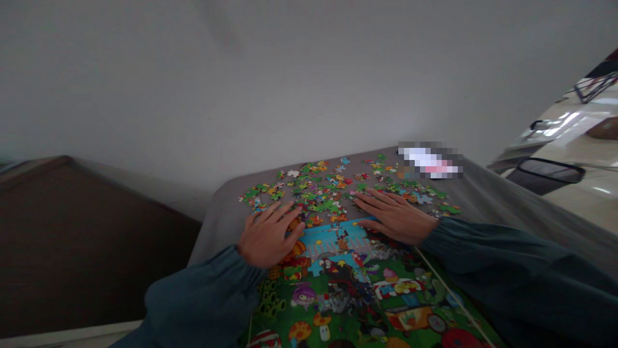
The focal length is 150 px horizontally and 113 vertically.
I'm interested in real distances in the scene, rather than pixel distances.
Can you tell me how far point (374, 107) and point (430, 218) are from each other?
1.092 m

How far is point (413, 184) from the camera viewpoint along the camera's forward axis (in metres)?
0.371

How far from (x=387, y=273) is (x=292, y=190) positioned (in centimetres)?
28.0

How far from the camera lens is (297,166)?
18.70 inches

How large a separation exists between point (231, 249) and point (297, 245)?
0.115 metres

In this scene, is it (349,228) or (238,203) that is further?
(238,203)

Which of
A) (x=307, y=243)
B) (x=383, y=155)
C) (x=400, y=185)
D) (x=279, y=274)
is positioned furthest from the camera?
(x=383, y=155)

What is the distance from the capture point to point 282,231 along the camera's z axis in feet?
0.850

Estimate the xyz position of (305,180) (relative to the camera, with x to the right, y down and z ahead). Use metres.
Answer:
(-0.022, 0.021, 0.433)

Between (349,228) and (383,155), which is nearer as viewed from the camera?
(349,228)

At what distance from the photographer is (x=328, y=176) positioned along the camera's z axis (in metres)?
0.436

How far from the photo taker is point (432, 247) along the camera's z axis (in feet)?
0.701

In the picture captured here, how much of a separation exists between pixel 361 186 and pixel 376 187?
0.036 metres

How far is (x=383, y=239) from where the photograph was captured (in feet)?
0.918

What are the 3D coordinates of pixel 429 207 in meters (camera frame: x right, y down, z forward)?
(0.239, 0.091, 0.319)

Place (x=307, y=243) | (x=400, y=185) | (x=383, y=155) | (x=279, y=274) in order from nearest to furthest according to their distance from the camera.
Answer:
(x=279, y=274)
(x=307, y=243)
(x=400, y=185)
(x=383, y=155)

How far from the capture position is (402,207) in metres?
0.282

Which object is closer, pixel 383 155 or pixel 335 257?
pixel 335 257

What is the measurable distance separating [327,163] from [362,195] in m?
0.178

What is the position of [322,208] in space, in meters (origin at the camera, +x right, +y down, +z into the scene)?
(0.020, 0.101, 0.351)

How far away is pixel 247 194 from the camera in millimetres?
410

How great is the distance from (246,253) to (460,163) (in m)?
0.527

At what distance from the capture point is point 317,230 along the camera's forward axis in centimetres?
31.0
